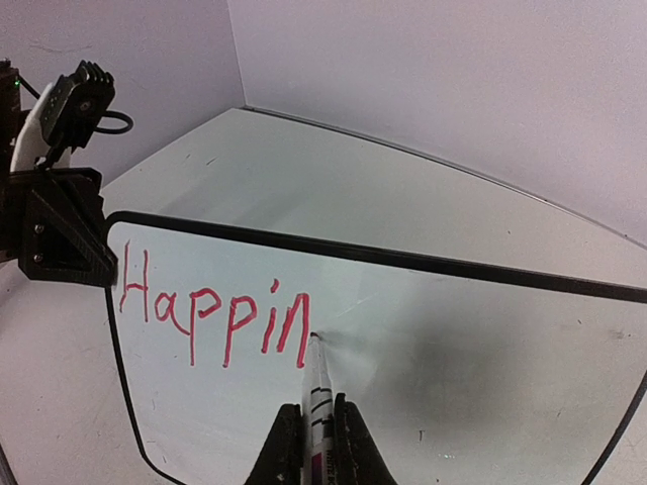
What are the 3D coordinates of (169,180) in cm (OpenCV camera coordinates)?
(-25.3, -10.9, 55.9)

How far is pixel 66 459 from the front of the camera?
23.5cm

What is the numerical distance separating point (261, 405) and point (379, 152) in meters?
0.482

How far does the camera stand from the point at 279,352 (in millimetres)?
153

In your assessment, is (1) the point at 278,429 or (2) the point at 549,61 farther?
(2) the point at 549,61

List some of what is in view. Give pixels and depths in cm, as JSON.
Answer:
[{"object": "white marker", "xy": [319, 394], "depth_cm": 10.1}]

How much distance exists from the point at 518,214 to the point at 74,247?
501mm

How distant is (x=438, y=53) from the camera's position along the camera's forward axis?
45.2cm

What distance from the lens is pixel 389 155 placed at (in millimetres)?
553

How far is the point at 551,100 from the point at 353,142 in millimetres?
338

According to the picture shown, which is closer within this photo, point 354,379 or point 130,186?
point 354,379

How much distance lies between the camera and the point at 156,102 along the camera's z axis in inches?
24.16

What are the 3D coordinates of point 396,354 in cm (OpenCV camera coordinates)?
(3.3, 4.5, 13.5)

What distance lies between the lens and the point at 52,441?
246mm

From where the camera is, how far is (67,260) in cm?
18.6

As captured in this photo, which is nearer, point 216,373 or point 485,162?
point 216,373

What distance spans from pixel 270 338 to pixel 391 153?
0.473 m

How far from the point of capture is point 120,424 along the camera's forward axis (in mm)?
267
